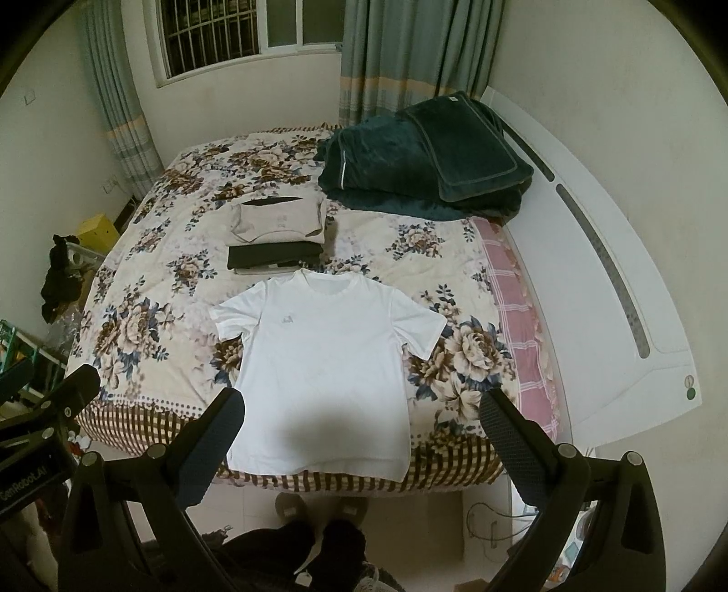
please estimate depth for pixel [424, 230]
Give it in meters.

1.024m.

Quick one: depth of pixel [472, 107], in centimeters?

100.4cm.

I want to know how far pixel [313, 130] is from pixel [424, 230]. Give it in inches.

37.6in.

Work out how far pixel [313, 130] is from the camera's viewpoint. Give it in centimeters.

134.8cm.

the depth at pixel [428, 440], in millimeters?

651mm.

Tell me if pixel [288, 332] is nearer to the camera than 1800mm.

Yes.

